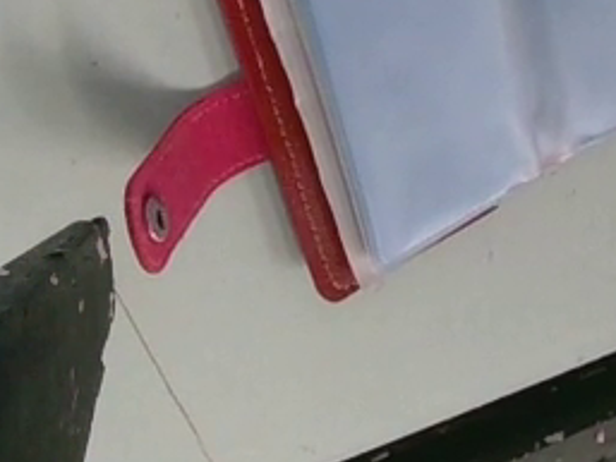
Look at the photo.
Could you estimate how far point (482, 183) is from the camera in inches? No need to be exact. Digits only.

11

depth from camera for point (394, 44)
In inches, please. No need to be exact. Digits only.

10

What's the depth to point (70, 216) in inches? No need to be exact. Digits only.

9

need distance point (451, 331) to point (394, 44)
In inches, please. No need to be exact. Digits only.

4

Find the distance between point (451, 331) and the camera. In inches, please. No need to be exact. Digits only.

12

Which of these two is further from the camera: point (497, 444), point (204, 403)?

point (497, 444)

